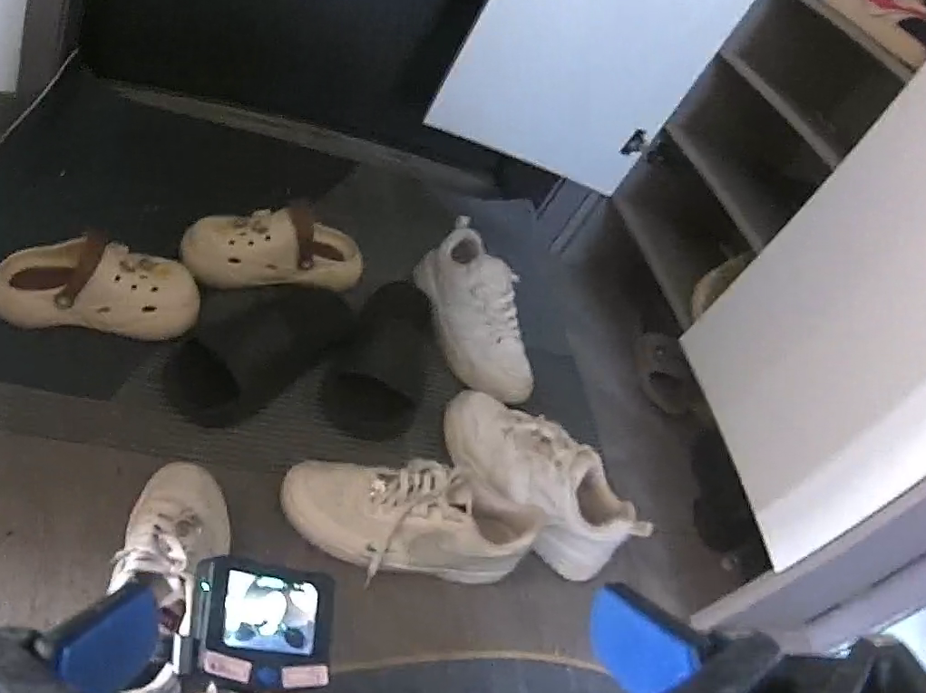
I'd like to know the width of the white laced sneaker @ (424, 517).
about 4.7 in
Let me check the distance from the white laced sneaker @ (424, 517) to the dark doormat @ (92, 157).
about 29.5 in
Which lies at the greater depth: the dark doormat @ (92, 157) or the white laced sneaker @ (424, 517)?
the dark doormat
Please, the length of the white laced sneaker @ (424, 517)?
about 10.9 in
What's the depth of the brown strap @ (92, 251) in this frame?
about 27.2 in
